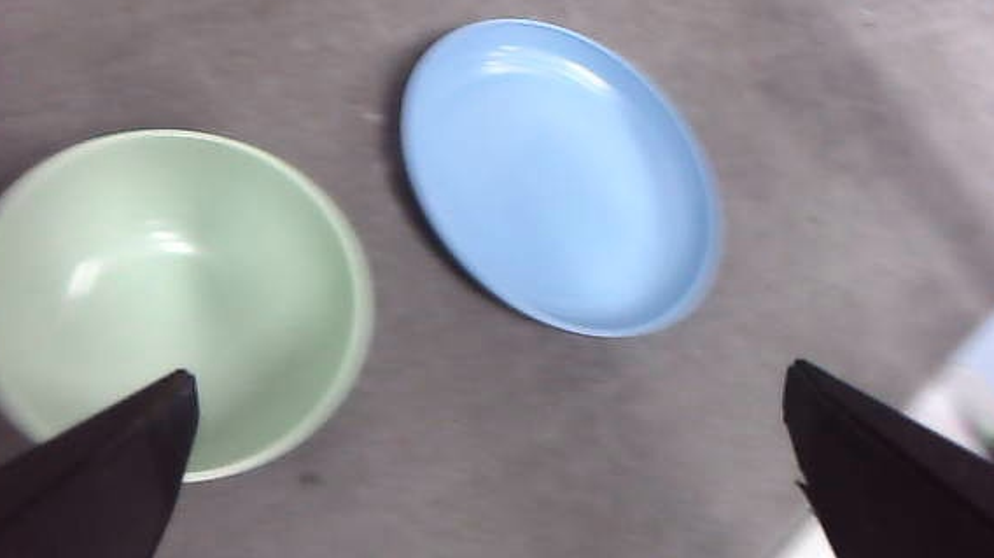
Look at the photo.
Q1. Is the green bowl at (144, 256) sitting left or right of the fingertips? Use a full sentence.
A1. To reach the green bowl at (144, 256), the hand has to go left.

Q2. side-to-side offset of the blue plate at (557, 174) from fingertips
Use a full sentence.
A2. The lateral shift required before the jaws line up with the blue plate at (557, 174) is 36 millimeters to the right.

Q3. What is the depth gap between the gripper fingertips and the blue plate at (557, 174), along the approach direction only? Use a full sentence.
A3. Projected onto the approach axis, the distance from the fingertips to the blue plate at (557, 174) comes to 342 millimeters.

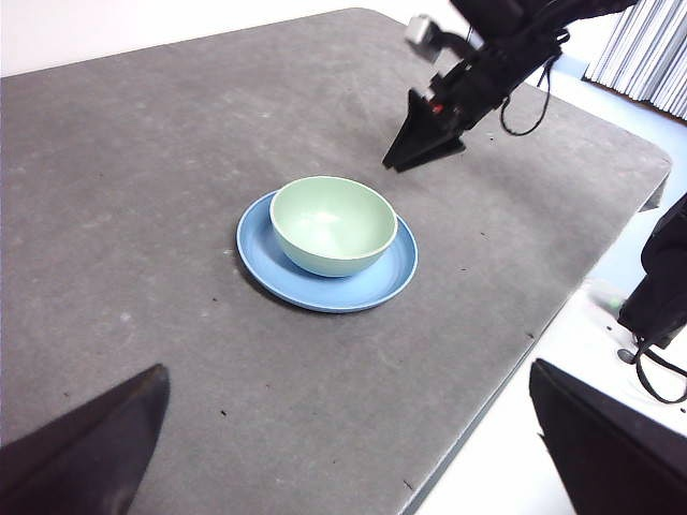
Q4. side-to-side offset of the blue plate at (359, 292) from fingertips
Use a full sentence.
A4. The lateral shift required before the jaws line up with the blue plate at (359, 292) is 7 millimeters to the right.

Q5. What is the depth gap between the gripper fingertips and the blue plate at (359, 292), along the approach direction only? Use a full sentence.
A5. Projected onto the approach axis, the distance from the fingertips to the blue plate at (359, 292) comes to 367 millimeters.

